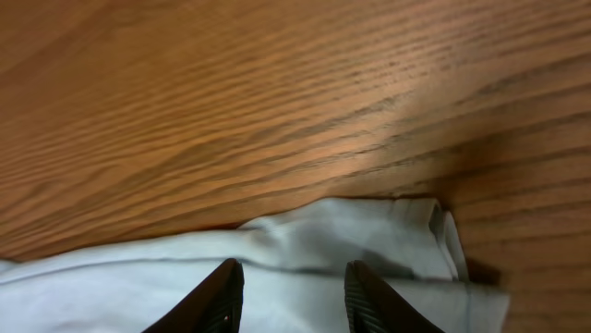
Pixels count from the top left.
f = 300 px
* **hand-frame displacement to the cloth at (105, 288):** 13.6 centimetres to the left, 9.9 centimetres down and 8.5 centimetres forward
